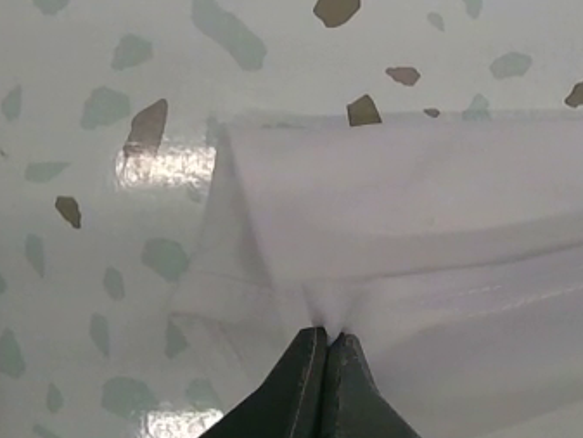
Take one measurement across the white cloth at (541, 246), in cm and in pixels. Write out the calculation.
True span ~ 9.8 cm
Opposite edges: (538, 122), (545, 410)
Apparent span = sqrt((545 - 538)**2 + (410 - 122)**2) = 288 px
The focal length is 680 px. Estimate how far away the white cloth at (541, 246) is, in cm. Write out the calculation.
Depth = focal length * true span / apparent span = 680 * 9.8 / 288 = 23.1 cm
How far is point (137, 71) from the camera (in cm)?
22.7
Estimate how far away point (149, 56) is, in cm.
22.7
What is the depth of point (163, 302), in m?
0.23
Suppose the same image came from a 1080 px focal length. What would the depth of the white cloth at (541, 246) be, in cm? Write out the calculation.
Depth = focal length * true span / apparent span = 1080 * 9.8 / 288 = 36.8 cm
